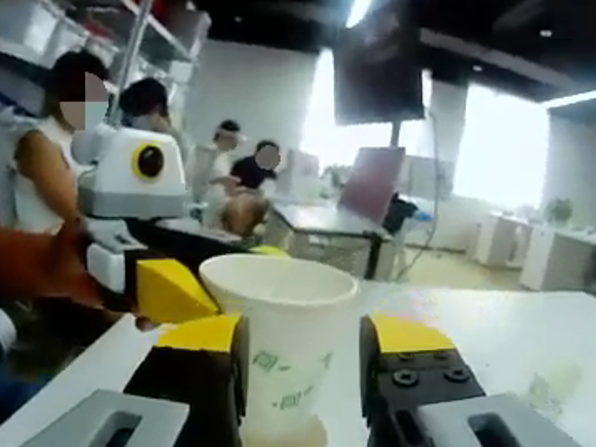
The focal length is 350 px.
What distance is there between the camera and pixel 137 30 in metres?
1.87

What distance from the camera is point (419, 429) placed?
0.07 meters

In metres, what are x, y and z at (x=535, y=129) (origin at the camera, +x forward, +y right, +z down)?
(4.792, 3.967, -1.386)

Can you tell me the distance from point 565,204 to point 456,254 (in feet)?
6.16

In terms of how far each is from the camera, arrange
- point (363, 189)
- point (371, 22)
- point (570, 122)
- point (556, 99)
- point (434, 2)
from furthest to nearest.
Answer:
point (570, 122) → point (556, 99) → point (434, 2) → point (363, 189) → point (371, 22)

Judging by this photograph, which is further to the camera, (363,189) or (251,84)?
(251,84)

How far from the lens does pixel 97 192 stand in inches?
8.39

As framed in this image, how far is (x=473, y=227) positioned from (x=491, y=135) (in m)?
1.47

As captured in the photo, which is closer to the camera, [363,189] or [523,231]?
[363,189]

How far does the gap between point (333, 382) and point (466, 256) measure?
521.4 centimetres

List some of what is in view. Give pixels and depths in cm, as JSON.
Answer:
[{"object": "cup", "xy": [282, 346], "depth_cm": 14.2}]

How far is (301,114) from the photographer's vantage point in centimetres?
486.0

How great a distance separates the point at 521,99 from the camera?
4.74 meters

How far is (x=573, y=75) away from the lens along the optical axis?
3489mm

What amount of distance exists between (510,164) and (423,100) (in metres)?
5.18

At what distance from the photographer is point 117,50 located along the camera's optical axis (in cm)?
188.1

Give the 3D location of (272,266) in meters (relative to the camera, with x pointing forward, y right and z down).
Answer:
(0.192, -0.013, 0.023)

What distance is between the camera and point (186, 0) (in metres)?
3.27
